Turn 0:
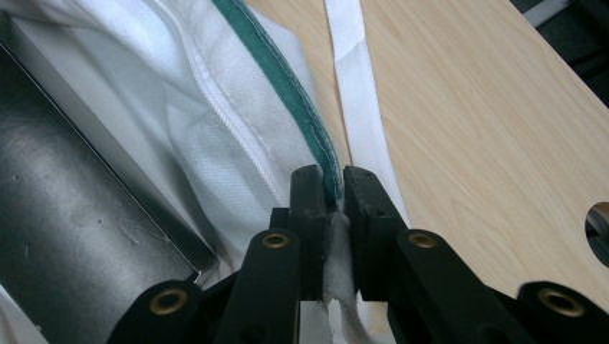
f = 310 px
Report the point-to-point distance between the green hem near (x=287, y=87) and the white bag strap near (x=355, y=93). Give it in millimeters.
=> 126 millimetres
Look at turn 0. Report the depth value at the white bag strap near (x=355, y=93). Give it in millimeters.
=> 208 millimetres
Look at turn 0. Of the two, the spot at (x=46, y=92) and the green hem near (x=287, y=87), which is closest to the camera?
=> the green hem near (x=287, y=87)
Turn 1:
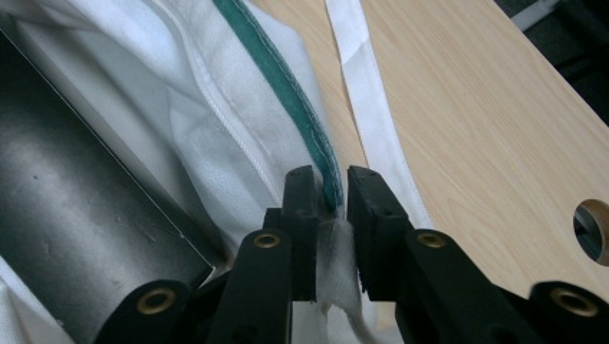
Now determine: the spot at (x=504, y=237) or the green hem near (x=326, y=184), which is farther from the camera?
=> the spot at (x=504, y=237)
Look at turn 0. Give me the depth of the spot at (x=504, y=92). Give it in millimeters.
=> 239 millimetres
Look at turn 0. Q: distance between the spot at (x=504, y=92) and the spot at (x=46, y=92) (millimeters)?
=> 282 millimetres
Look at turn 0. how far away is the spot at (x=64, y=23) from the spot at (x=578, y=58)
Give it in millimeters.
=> 1548 millimetres
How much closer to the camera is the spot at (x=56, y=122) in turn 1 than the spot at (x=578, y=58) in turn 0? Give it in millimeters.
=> 985 millimetres
